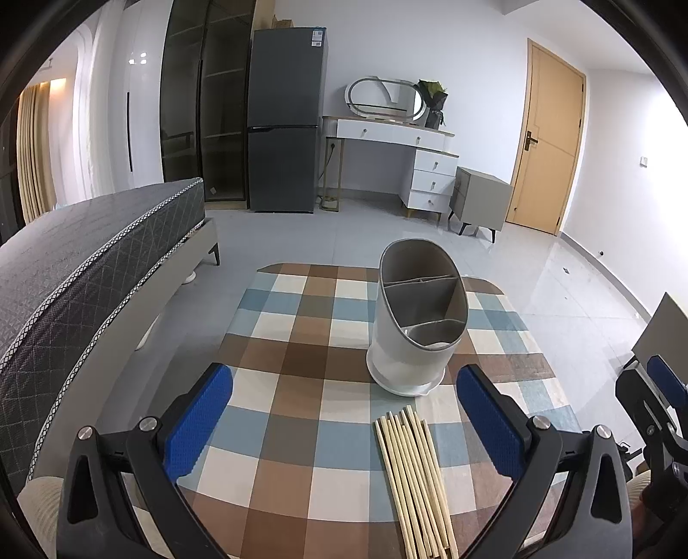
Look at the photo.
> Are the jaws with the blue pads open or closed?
They are open
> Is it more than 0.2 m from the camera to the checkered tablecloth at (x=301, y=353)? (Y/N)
Y
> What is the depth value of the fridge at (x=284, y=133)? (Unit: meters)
1.49 m
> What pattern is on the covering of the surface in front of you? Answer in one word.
Checkered
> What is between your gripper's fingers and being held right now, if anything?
Nothing is being held
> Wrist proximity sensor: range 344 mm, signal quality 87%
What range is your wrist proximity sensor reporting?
The wrist proximity sensor is reporting a range of 344 mm.
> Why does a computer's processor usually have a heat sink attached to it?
A heat sink draws heat away from the processor so that it doesn't overheat.
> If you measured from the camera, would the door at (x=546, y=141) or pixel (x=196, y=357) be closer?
Pixel (x=196, y=357)
